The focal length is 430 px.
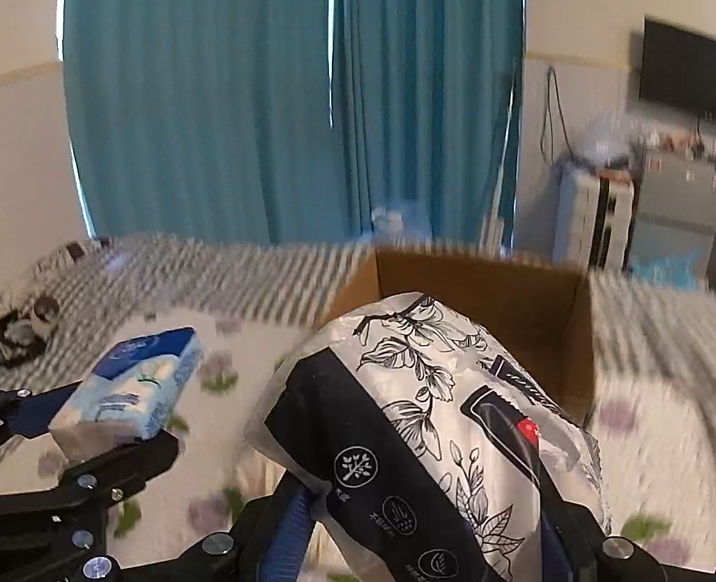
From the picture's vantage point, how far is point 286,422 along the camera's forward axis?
94mm

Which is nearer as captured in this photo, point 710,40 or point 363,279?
point 363,279

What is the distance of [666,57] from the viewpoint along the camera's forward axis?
4.502ft

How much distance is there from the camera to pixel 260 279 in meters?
0.669

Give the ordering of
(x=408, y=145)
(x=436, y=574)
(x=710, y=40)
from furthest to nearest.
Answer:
(x=408, y=145)
(x=710, y=40)
(x=436, y=574)

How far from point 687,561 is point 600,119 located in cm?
194.7

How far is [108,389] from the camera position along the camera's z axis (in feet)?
0.506

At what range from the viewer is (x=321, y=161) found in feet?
6.850

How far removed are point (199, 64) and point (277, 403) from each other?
4.799ft

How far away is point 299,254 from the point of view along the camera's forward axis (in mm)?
711

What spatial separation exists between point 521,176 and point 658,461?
75.72 inches

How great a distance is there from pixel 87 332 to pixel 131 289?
0.437 feet

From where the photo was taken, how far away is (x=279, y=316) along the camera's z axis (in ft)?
1.875

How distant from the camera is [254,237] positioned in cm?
167.7

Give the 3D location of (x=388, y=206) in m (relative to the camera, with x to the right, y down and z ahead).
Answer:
(0.161, -0.467, 2.344)

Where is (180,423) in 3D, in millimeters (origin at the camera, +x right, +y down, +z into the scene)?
(-202, 139, 434)

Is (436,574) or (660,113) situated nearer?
(436,574)

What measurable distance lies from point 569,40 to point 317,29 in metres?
1.192

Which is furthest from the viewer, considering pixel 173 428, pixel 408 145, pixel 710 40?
pixel 408 145

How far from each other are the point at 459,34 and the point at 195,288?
6.161 ft

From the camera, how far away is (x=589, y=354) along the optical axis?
11.57 inches

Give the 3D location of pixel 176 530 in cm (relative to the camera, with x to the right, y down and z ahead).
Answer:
(-16.9, 20.2, 31.5)
